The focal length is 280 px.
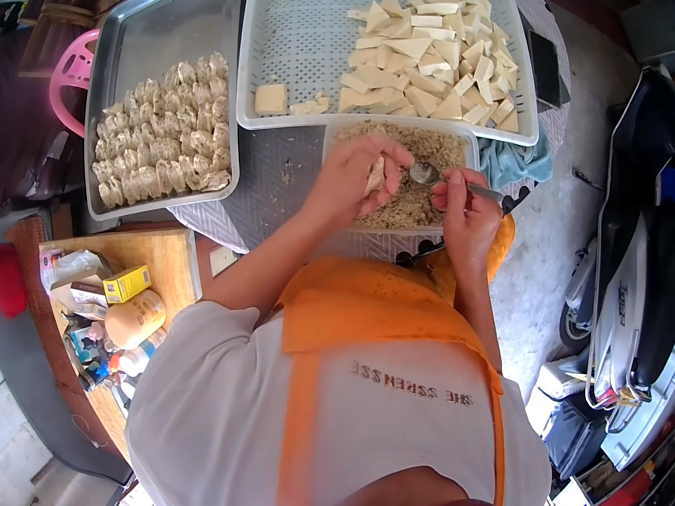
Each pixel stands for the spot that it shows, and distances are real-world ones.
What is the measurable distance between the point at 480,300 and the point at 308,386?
25.7 cm

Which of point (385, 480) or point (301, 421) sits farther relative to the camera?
point (301, 421)

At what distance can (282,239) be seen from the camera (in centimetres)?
30.6

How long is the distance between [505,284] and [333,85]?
118.1 centimetres

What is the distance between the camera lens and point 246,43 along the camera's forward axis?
0.998 ft

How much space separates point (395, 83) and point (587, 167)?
52.35 inches

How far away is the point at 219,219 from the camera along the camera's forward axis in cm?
42.3

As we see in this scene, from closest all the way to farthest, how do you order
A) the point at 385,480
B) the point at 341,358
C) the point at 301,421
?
1. the point at 385,480
2. the point at 301,421
3. the point at 341,358

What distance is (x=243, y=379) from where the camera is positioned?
16.5 cm

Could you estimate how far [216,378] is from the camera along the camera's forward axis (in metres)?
0.160

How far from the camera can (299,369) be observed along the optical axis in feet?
0.599

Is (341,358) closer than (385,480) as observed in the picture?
No

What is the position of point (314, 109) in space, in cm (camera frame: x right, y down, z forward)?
(-3.1, -20.4, 35.8)

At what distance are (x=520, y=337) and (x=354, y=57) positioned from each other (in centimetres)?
150.3

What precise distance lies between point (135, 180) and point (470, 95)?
0.554m

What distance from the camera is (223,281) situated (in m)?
0.328

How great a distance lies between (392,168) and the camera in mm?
280

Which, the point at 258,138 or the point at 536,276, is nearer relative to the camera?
the point at 258,138

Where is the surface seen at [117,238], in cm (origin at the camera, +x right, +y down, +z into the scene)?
(-58.0, -4.3, 56.9)

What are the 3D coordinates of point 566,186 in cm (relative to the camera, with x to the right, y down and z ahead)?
(115.1, -34.7, 102.6)

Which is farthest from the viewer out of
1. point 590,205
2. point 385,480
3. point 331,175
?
point 590,205

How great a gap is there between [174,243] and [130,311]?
192 mm

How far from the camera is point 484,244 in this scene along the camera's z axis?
289 mm
